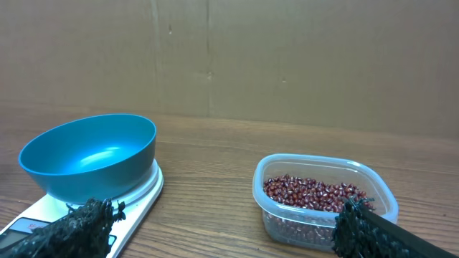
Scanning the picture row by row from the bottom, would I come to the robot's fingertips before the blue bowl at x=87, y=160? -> yes
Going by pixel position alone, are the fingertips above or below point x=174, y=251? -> above
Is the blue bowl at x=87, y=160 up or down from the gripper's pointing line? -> down
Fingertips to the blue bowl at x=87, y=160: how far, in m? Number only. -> 0.363
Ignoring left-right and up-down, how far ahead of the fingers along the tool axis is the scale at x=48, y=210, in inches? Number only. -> 6.3
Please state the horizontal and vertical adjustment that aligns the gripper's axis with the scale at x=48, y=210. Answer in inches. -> left 9.4 and down 6.2
